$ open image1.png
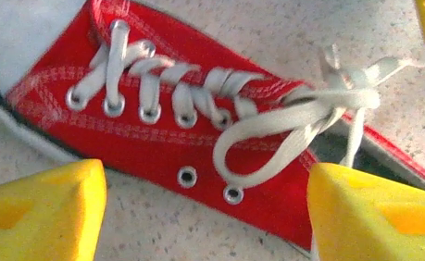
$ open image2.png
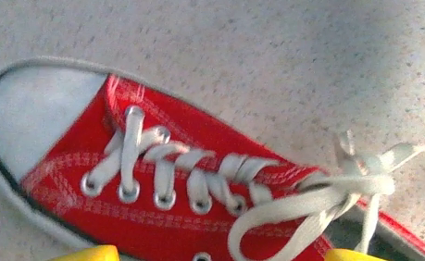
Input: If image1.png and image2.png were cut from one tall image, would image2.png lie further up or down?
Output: up
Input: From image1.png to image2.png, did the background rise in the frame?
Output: no
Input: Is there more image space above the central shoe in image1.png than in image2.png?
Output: no
